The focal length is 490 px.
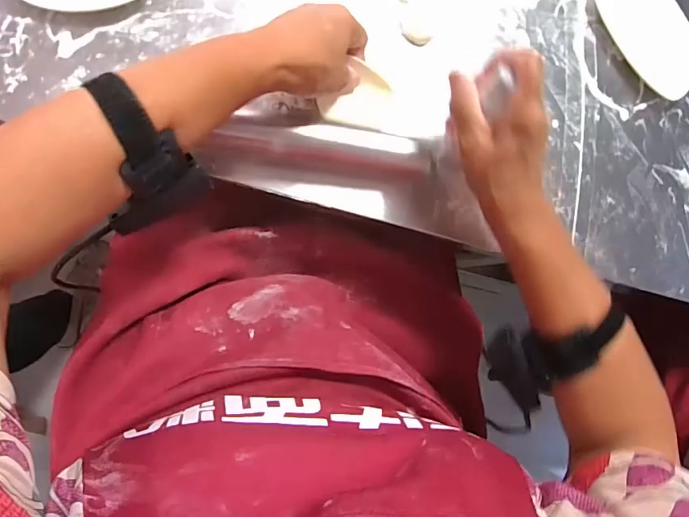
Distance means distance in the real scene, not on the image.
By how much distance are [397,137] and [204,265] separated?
0.642 feet

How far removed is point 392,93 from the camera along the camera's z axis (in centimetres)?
39.2

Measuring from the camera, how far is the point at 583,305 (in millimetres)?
331

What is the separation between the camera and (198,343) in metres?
0.35

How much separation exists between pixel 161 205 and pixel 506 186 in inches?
9.01

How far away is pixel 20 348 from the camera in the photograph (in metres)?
1.15

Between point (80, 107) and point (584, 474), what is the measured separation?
40.0cm

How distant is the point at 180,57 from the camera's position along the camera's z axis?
23.5 cm

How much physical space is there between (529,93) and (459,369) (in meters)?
0.26

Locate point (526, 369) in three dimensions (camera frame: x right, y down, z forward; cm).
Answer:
(14.5, 8.9, 36.5)

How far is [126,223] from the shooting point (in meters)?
0.29

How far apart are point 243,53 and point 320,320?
207mm

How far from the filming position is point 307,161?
0.35 meters

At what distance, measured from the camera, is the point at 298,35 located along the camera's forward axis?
0.28 meters

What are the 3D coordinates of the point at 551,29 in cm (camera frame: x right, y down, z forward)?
(22.8, -22.9, 44.5)

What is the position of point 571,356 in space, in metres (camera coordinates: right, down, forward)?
(0.169, 0.075, 0.332)

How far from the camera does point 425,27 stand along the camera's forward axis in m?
0.41
